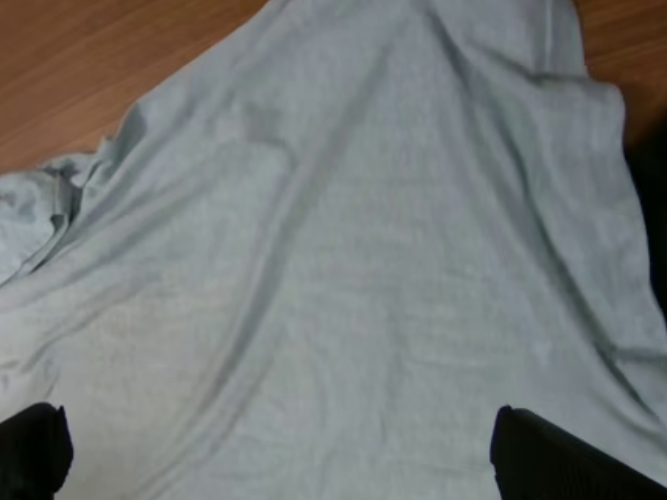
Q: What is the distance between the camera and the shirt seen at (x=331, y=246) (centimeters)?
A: Somewhere near 31.8 cm.
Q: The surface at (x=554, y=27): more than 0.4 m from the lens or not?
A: No
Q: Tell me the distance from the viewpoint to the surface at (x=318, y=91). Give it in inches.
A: Around 12.3 in.
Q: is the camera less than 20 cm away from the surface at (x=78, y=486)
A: No
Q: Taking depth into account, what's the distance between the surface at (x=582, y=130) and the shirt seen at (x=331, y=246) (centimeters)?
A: About 14.9 cm apart.
